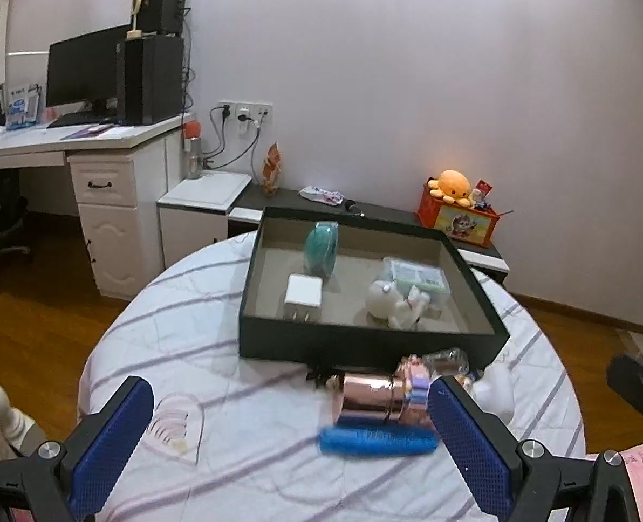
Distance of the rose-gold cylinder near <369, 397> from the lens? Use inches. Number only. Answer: 9.7
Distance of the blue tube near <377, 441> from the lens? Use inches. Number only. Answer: 9.3
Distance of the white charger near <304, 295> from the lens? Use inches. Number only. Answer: 14.2
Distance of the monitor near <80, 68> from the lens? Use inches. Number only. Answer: 41.9
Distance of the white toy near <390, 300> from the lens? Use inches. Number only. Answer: 13.9
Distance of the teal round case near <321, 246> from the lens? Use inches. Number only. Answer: 16.0
